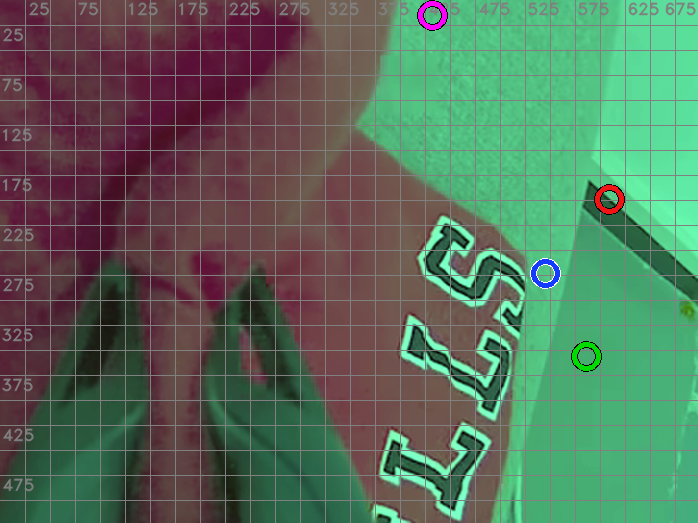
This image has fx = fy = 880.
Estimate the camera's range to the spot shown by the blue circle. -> It's 348 mm away.
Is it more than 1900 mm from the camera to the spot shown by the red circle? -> nope
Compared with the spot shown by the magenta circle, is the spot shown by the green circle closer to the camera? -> nope
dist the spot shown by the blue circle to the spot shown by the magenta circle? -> Roughly 108 mm.
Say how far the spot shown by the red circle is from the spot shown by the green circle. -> I get 175 mm.
